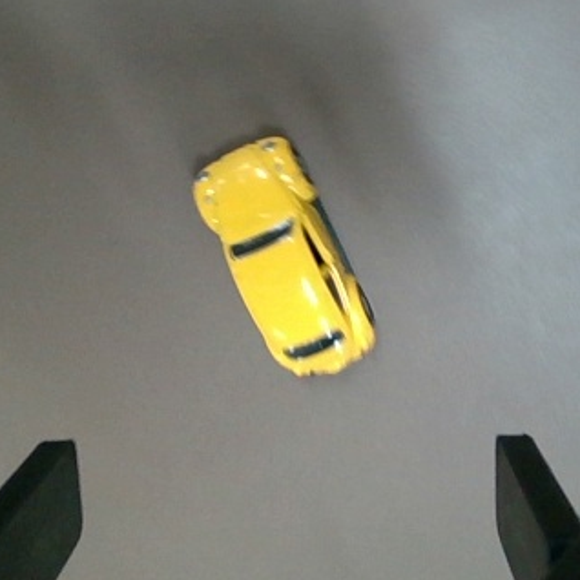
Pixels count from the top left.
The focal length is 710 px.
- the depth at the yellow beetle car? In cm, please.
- 28.2cm
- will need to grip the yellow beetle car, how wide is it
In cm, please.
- 4.6cm
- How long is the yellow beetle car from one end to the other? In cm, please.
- 9.9cm
